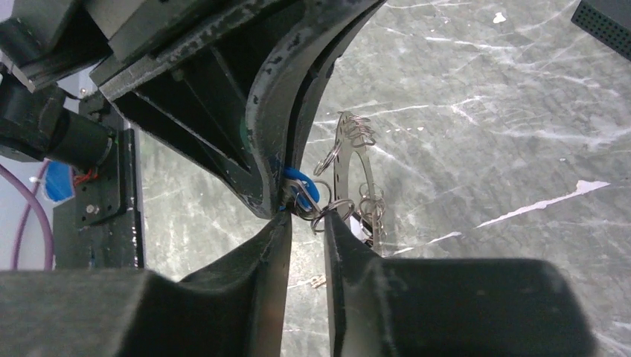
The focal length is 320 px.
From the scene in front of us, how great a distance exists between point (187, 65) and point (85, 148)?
370mm

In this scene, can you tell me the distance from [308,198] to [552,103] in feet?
0.845

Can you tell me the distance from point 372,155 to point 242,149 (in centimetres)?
20.7

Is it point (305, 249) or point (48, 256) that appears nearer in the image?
point (305, 249)

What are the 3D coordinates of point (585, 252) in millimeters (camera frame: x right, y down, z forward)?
(195, 56, 235)

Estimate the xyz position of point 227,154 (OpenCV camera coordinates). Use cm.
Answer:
(-3.4, -0.8, 11.7)

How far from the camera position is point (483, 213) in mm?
264

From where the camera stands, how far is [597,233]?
0.776 ft

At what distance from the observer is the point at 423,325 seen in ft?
0.100

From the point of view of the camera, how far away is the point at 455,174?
0.921ft

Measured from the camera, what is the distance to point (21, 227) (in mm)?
426

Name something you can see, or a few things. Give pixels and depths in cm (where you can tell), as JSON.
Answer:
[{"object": "small split ring", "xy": [342, 201]}, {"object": "blue key", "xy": [301, 184], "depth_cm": 12.8}]

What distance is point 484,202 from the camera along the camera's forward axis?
26.6cm

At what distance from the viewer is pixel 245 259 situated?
8.8cm

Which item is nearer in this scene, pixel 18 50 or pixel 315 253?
pixel 18 50

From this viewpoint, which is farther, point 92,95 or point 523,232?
point 92,95

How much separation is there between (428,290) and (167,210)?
384mm

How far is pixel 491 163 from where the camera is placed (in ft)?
0.899
